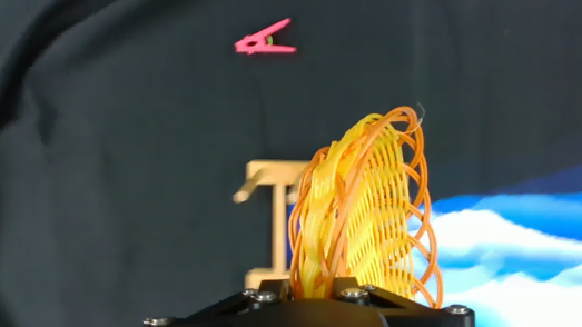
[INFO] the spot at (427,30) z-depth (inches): 18.4
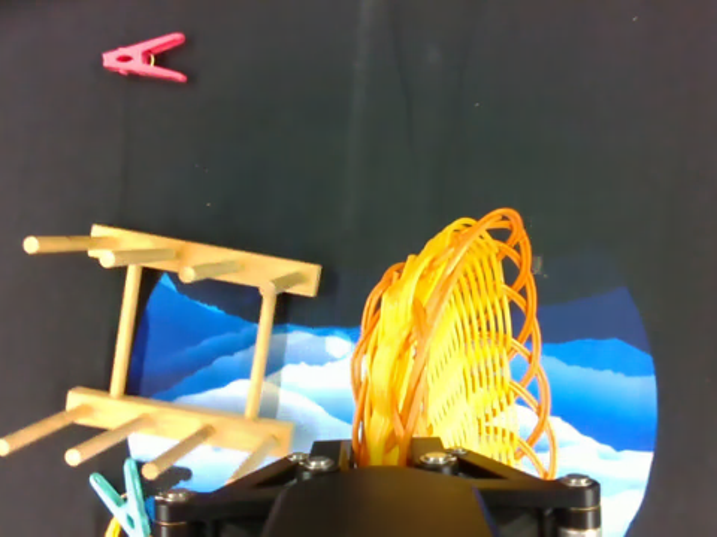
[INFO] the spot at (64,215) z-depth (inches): 18.9
